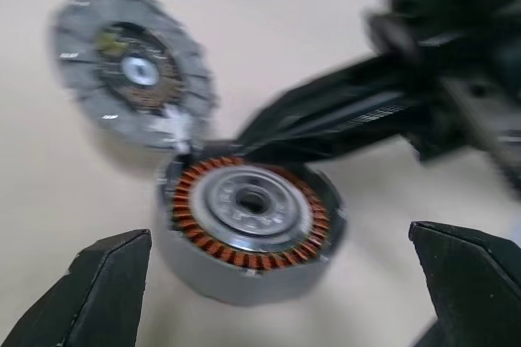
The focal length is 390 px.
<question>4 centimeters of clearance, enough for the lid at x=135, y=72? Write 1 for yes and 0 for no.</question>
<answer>0</answer>
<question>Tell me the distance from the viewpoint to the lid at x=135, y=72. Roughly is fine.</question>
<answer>About 19 centimeters.</answer>
